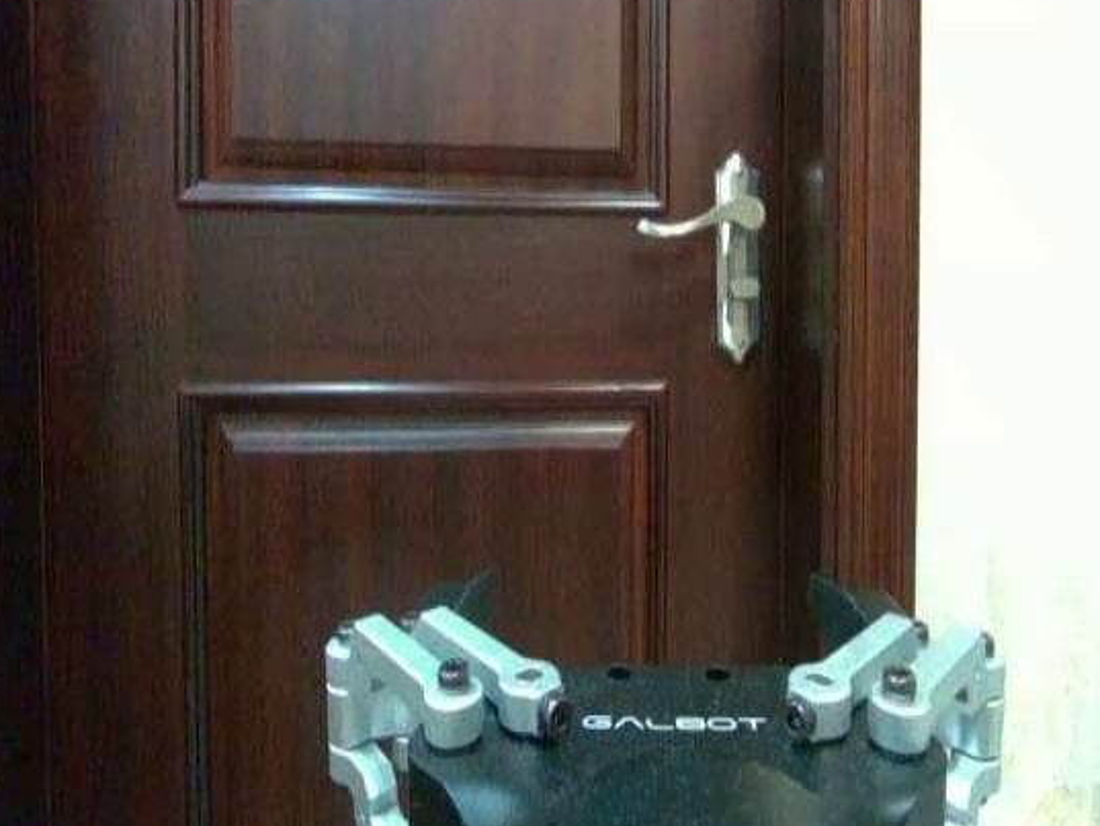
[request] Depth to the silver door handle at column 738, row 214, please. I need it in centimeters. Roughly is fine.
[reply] 60
